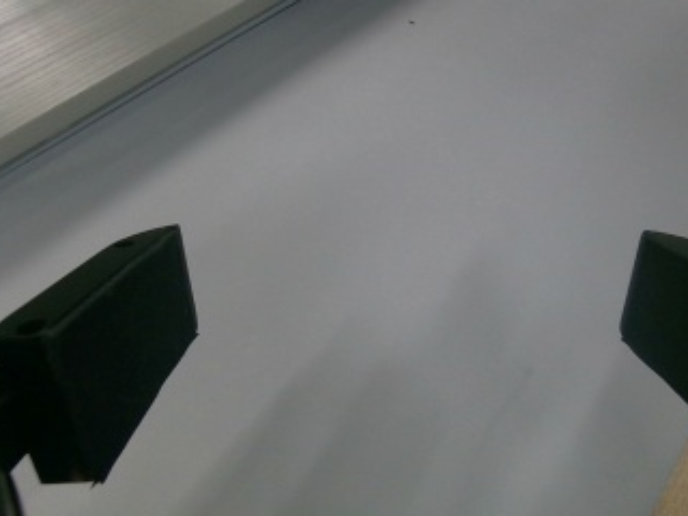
Could you work out the distance between the spot at pixel (x=211, y=168) and the spot at pixel (x=291, y=345), in inches?
Answer:
It comes to 3.2 inches.
What depth does the camera see the spot at pixel (x=291, y=345) at, in inches?
Answer:
I'd say 5.8 inches.
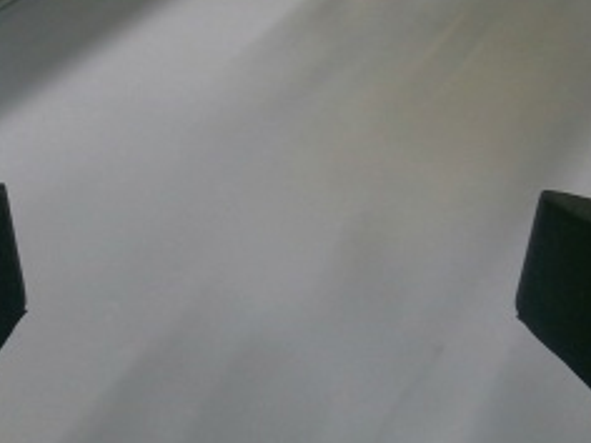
Could you work out the distance between the spot at pixel (x=78, y=201) and the spot at pixel (x=449, y=186), in inches?
Answer:
It comes to 4.4 inches.
What depth does the camera see the spot at pixel (x=284, y=168) at, in inches?
Answer:
I'd say 6.6 inches.
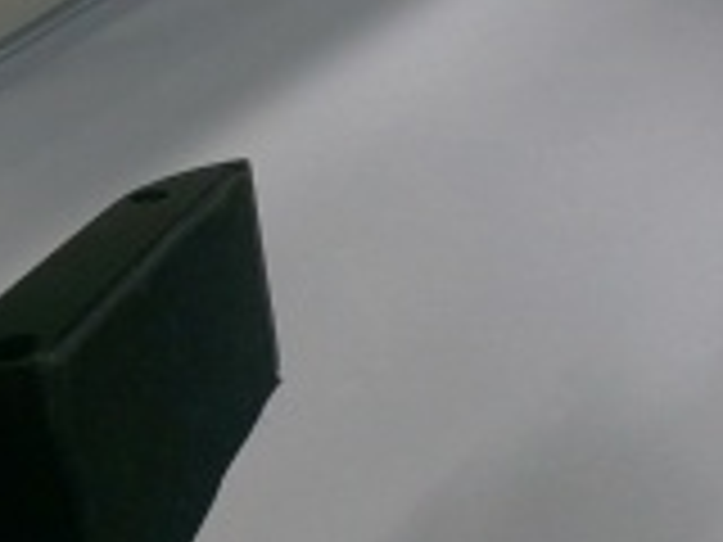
Could you work out the distance between the spot at pixel (x=431, y=435) and the spot at pixel (x=521, y=318), in inches?
Answer:
It comes to 0.9 inches.
What depth does the camera see the spot at pixel (x=237, y=503) at, in inches?
Answer:
I'd say 5.8 inches.
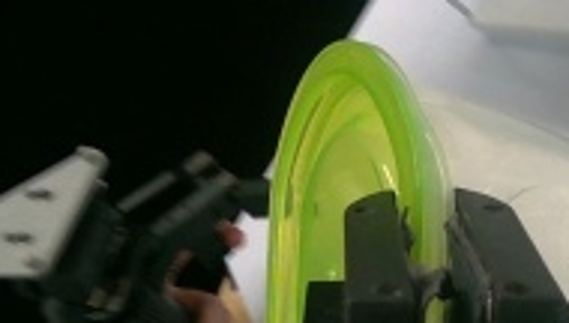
Could you work out the distance between the spot at pixel (x=115, y=288) and the spot at pixel (x=247, y=34), in inches?
Answer:
It comes to 34.3 inches.
What depth does the camera see the spot at pixel (x=456, y=82) at, in inches?
Answer:
I'd say 14.1 inches.
